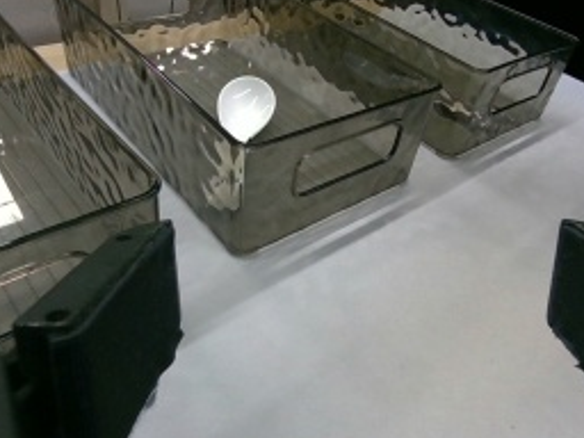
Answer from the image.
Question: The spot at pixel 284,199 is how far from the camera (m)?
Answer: The spot at pixel 284,199 has a depth from the camera of 0.272 m.

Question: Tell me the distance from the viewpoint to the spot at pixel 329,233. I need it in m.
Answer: Measured from the camera, the spot at pixel 329,233 is 0.305 m away.

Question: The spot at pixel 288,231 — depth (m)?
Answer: From where the picture was taken, the spot at pixel 288,231 is about 0.294 m away.

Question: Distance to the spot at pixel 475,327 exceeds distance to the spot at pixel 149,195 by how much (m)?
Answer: The distance from the camera to the spot at pixel 475,327 exceeds that to the spot at pixel 149,195 by 0.063 m.

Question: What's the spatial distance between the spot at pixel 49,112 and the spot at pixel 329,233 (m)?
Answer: The distance of the spot at pixel 49,112 from the spot at pixel 329,233 is about 0.178 m.

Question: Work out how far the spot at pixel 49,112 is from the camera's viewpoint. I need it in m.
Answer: The spot at pixel 49,112 has a depth from the camera of 0.295 m.

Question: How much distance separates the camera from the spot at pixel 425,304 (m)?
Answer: From where the picture was taken, the spot at pixel 425,304 is about 0.271 m away.

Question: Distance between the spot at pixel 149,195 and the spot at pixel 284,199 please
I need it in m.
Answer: A string stretched from the spot at pixel 149,195 to the spot at pixel 284,199 would measure 0.089 m.

